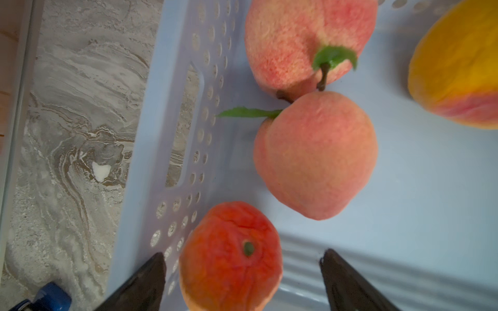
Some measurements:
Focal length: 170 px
The move that takes the tool tip to the orange-red peach at 232,256, in its own frame, is 0.7 cm left, 0.6 cm up and 0.4 cm back.
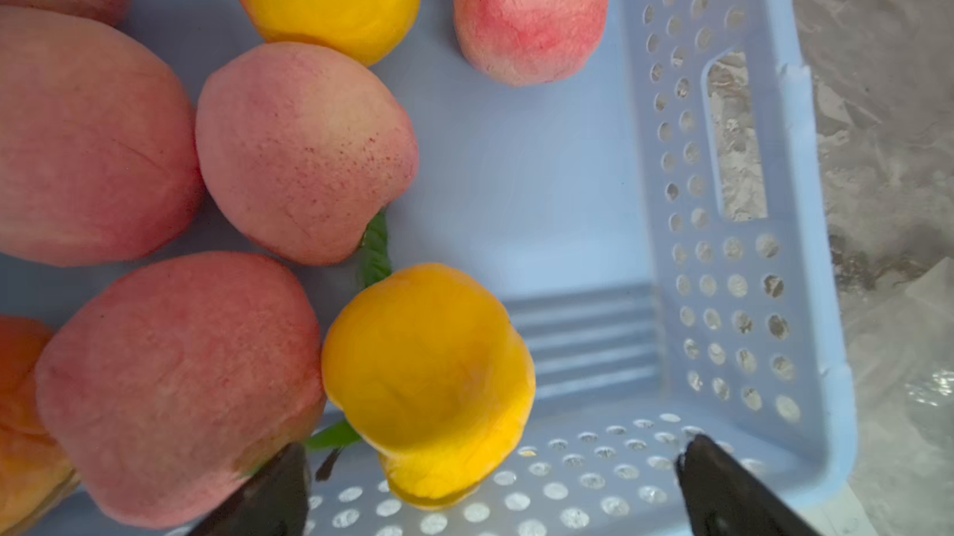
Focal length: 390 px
The move that takes the tool tip to the perforated blue plastic basket at 816,240, in its own frame, is 11.6 cm right, 2.3 cm up and 6.3 cm forward.
